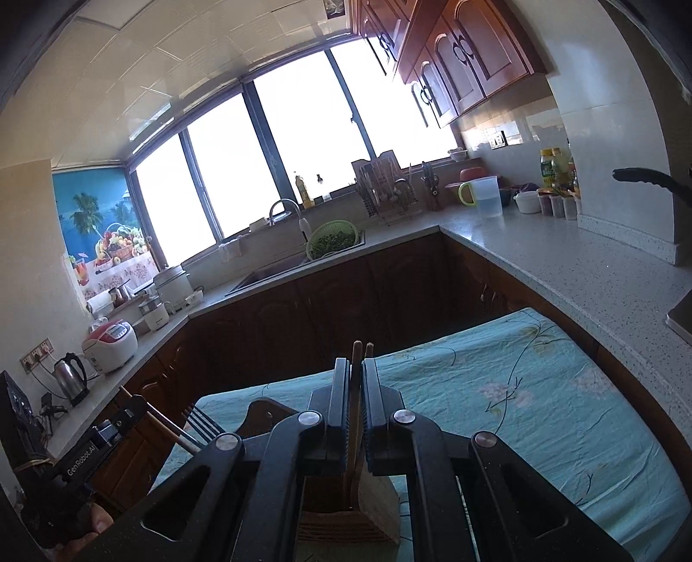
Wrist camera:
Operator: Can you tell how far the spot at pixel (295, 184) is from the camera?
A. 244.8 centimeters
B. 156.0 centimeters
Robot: B
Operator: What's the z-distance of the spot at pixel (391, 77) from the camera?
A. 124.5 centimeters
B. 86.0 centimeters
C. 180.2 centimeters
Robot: A
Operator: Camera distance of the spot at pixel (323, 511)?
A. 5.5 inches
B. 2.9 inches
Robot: A
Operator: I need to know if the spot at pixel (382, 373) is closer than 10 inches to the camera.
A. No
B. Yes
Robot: A
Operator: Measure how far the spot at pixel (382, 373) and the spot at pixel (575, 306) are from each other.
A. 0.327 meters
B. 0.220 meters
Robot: A
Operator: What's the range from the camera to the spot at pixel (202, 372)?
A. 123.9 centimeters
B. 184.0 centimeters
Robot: A
